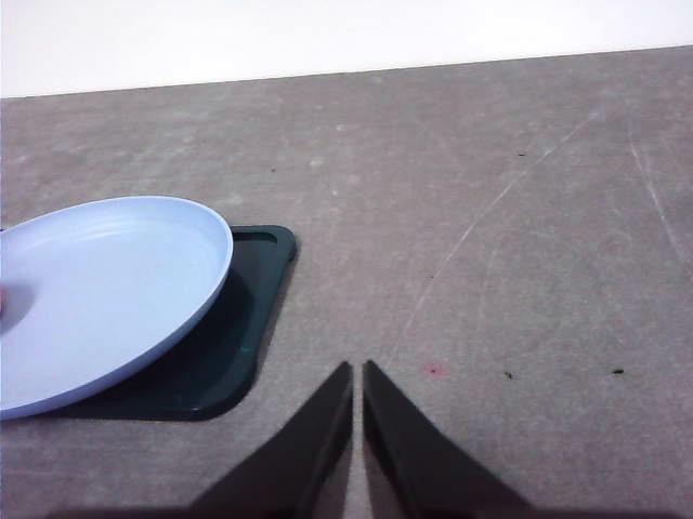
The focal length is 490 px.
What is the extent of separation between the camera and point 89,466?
22.7 cm

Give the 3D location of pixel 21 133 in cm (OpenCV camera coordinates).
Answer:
(-40.8, -15.2, 59.8)

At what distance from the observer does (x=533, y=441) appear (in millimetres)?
217

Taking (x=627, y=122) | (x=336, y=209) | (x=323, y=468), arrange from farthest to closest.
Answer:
(x=627, y=122), (x=336, y=209), (x=323, y=468)

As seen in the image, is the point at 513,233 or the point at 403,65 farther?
the point at 403,65

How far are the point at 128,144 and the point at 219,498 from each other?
21.54 inches

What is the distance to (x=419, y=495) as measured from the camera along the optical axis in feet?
0.222

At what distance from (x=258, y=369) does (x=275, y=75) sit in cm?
52.7

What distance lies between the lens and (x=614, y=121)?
474mm

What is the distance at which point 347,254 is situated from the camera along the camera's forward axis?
340 mm

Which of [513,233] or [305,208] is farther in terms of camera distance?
[305,208]

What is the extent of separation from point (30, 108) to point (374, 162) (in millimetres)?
532

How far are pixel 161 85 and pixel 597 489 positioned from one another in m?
0.715

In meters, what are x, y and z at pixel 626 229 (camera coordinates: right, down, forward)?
(0.184, -0.019, 0.335)

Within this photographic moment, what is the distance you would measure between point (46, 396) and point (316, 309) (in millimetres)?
143

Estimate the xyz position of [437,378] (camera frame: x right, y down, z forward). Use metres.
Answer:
(0.042, 0.061, 0.249)

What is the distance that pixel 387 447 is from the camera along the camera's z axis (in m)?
0.081

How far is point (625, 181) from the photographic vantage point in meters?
0.385

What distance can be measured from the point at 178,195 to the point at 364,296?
22.2 centimetres

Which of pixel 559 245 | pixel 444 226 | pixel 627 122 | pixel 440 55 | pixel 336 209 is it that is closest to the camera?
pixel 559 245

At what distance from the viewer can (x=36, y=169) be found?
1.664 feet

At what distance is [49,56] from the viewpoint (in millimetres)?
683

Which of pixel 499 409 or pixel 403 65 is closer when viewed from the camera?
pixel 499 409
